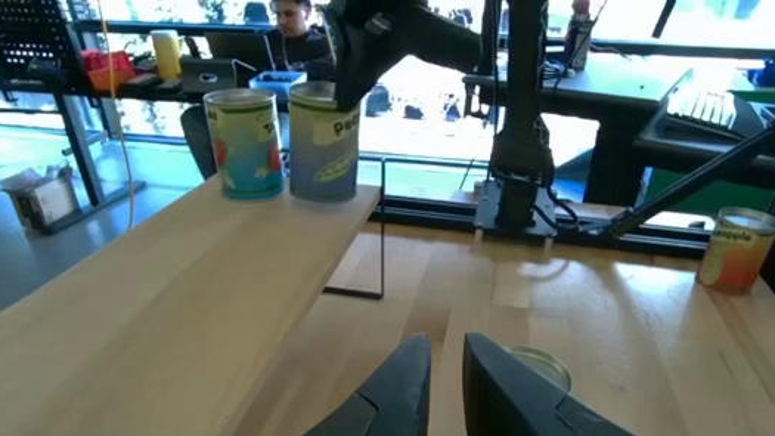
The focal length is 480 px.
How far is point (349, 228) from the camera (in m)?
0.442
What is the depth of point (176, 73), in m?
2.140
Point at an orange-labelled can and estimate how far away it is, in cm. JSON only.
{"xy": [747, 228], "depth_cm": 58.5}
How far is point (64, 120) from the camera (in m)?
2.627
